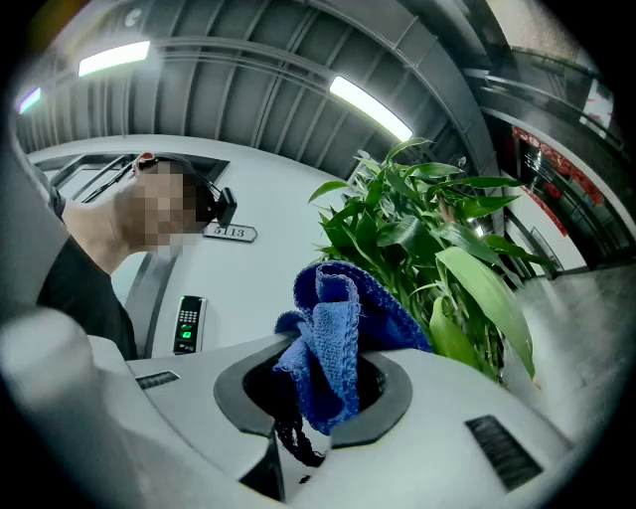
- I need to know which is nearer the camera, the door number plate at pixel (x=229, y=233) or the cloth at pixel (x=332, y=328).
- The cloth is closer to the camera.
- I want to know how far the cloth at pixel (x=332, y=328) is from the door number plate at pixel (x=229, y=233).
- About 0.728 meters, straight-line.
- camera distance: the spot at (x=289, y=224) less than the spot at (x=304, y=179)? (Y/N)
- Y
